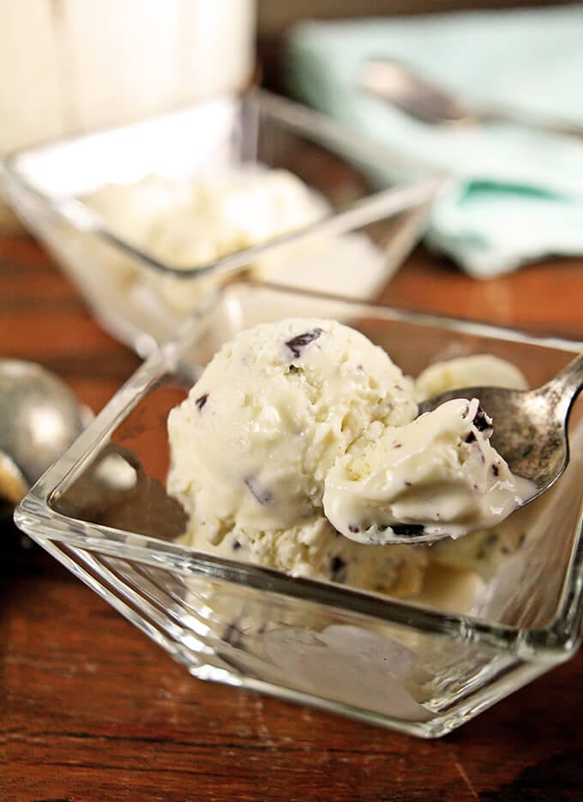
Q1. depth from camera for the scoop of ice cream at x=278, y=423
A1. Approximately 26.2cm

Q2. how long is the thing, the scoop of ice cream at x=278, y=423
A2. Approximately 5.3cm

